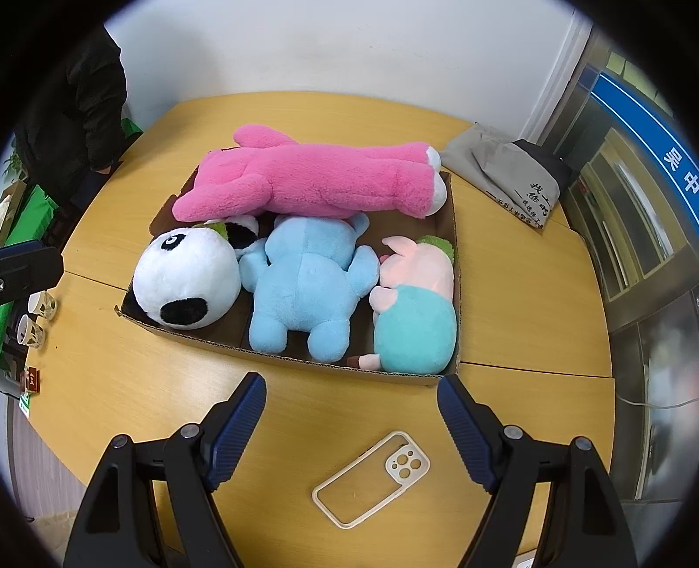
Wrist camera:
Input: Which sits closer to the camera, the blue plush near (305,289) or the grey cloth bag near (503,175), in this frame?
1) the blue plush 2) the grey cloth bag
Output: 1) the blue plush
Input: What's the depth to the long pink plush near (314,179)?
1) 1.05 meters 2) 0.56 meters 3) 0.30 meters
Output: 3) 0.30 meters
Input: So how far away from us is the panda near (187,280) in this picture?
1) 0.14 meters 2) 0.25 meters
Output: 2) 0.25 meters
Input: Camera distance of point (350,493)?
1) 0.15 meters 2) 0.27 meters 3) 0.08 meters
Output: 2) 0.27 meters
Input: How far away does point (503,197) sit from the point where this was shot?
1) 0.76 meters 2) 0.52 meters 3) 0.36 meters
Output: 2) 0.52 meters
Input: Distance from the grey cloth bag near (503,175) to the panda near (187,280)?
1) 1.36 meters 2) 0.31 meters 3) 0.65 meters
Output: 3) 0.65 meters
